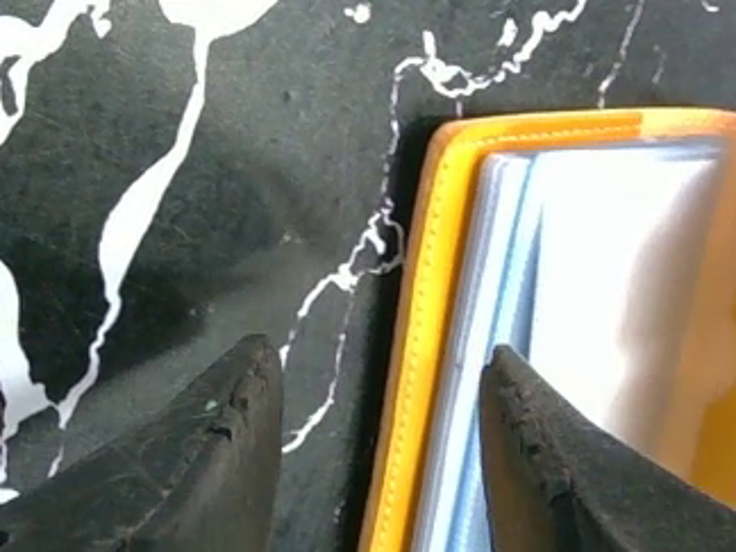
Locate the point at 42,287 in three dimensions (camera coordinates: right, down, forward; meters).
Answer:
(-0.045, 0.001, 0.139)

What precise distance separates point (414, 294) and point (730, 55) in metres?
0.093

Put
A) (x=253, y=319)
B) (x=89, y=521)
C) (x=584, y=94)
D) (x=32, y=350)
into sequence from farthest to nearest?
(x=584, y=94), (x=253, y=319), (x=32, y=350), (x=89, y=521)

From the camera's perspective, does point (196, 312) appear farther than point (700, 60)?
No

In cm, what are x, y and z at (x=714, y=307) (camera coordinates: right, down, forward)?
(7.3, 0.7, 20.5)

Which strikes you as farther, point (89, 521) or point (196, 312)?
point (196, 312)

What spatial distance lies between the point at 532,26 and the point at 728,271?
6.9 cm

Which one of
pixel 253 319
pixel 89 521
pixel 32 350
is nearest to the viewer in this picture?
pixel 89 521

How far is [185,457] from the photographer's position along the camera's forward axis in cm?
9.6

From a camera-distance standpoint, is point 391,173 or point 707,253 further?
point 707,253

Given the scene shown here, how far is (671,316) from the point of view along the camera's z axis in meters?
0.205

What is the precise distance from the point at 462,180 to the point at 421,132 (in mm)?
11

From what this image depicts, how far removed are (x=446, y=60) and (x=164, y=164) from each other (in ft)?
0.171

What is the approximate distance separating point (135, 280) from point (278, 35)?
0.042m

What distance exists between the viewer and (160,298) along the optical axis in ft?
0.493

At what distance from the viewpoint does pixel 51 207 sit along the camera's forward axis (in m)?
0.134

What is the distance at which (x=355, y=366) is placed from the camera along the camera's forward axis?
179mm

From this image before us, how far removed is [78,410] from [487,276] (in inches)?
2.83

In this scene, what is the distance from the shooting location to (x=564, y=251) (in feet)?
0.596

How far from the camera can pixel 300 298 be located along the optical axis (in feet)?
0.545

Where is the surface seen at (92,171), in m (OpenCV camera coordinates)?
(-0.038, -0.014, 0.136)

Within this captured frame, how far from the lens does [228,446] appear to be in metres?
0.105

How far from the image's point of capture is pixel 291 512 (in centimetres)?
18.5
